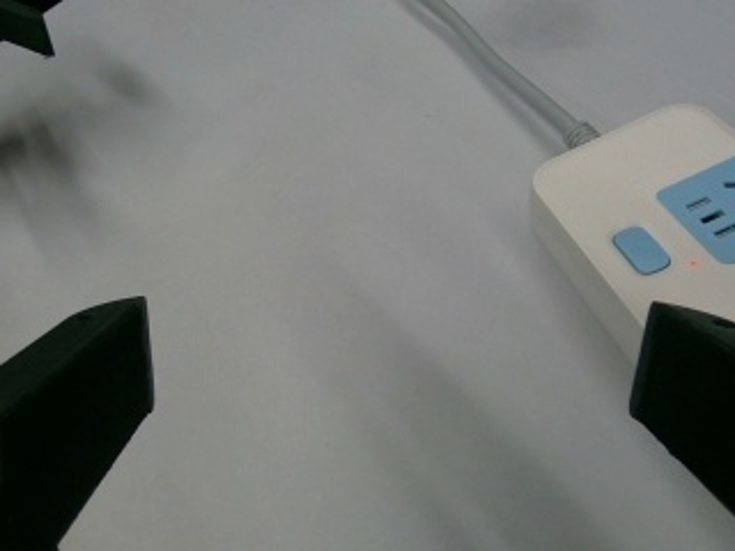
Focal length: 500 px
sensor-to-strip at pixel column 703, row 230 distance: 167 mm
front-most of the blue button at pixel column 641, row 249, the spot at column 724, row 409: the spot at column 724, row 409
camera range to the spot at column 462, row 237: 223 mm
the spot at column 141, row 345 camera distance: 88 mm
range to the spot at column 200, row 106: 324 mm
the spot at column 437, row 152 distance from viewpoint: 250 mm
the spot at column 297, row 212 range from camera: 255 mm
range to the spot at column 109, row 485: 208 mm
